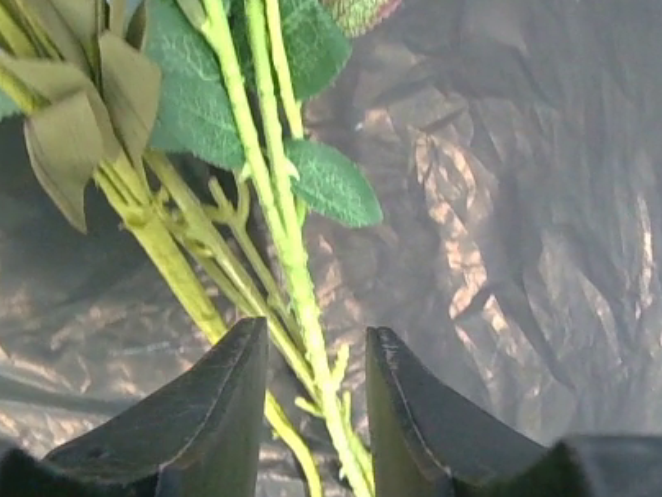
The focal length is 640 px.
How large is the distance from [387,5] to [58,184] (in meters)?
0.085

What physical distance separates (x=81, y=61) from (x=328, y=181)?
0.223ft

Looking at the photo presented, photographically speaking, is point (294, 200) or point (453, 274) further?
point (453, 274)

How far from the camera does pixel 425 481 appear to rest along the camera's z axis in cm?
6.0

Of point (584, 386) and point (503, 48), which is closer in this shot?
point (503, 48)

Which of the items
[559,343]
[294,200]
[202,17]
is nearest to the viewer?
[202,17]

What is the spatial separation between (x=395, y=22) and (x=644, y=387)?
17.9cm

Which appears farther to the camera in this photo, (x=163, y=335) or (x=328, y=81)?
(x=163, y=335)

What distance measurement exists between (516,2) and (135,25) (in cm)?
13.0

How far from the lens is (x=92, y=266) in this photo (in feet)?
0.611

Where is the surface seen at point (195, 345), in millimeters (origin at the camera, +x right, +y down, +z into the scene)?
(-43, 30, 201)

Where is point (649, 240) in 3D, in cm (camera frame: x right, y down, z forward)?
(12.1, -0.3, 24.4)

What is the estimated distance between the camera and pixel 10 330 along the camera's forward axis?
18.4 cm

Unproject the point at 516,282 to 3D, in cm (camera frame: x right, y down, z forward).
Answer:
(6.7, 1.2, 23.2)

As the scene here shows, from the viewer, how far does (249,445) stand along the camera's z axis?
0.374ft

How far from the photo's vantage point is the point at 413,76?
0.202 m

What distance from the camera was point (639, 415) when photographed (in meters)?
0.265

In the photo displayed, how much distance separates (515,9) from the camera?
206 mm

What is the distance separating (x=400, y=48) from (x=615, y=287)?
0.411 feet

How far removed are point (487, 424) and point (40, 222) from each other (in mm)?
141

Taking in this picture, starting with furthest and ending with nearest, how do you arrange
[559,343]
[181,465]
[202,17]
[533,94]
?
[559,343]
[533,94]
[202,17]
[181,465]

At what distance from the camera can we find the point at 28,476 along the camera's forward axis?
0.037 metres

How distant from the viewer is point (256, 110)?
15.8cm
